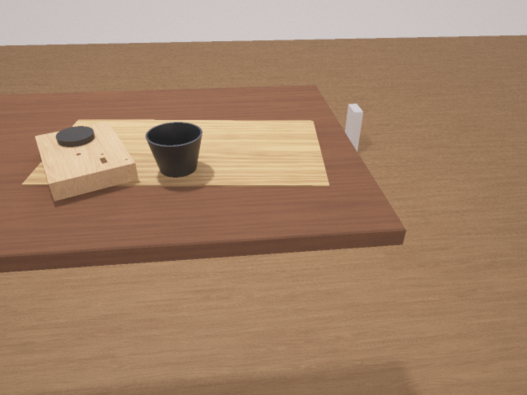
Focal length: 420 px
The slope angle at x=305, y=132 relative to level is 0°.
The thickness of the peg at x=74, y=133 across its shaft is 5.5 centimeters.
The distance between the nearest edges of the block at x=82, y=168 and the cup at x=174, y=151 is 2.7 centimeters.
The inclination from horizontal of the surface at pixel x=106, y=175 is 90°.
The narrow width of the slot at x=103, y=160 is 0.8 centimeters.
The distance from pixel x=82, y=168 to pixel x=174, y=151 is 12.8 centimeters.
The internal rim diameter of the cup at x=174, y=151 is 7.5 centimeters.
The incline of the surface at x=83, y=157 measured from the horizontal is 2°.
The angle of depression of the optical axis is 34°.
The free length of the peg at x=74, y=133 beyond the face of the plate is 0.9 centimeters.
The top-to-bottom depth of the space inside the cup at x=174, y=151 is 5.5 centimeters.
